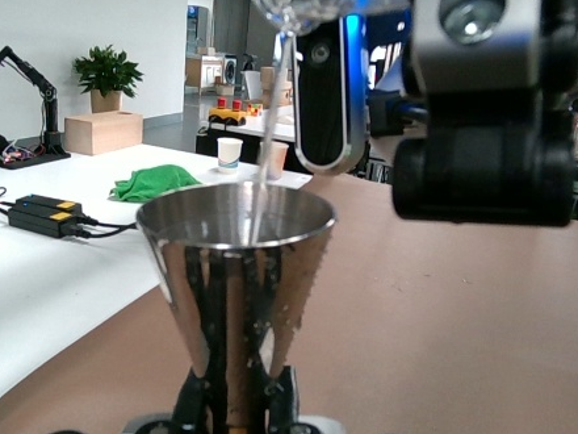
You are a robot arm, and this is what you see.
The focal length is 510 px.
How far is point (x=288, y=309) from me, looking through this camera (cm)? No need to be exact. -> About 12 centimeters.
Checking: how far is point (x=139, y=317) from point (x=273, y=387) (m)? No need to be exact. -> About 0.49 meters.
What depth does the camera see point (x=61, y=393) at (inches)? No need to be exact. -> About 18 inches.
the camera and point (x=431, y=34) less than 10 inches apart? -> Yep.
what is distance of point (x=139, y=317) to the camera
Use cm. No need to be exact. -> About 59 centimeters.
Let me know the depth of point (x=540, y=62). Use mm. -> About 111 millimeters.
